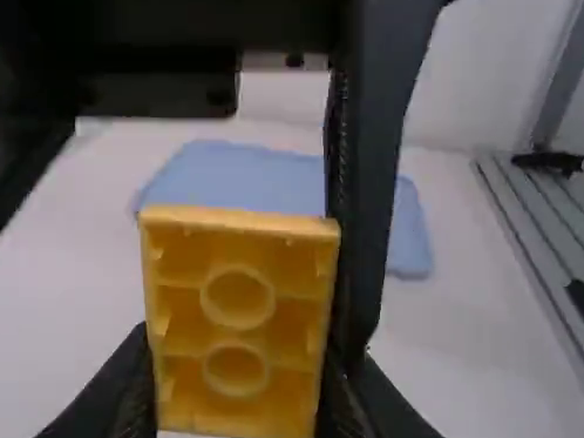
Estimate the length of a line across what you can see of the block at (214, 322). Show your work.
Real span: about 3.1 cm
Edges: (147, 316), (326, 332)
Apparent span = sqrt((326 - 147)^2 + (332 - 316)^2) = 180 px
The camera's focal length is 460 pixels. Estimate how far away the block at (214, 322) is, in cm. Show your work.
Distance from the camera = focal length * real span / apparent span = 460 * 3.1 / 180 = 7.9 cm
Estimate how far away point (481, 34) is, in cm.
79.2
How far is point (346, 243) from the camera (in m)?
0.071
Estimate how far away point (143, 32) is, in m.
0.121
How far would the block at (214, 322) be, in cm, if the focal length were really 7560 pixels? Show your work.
Distance from the camera = focal length * real span / apparent span = 7560 * 3.1 / 180 = 130.2 cm
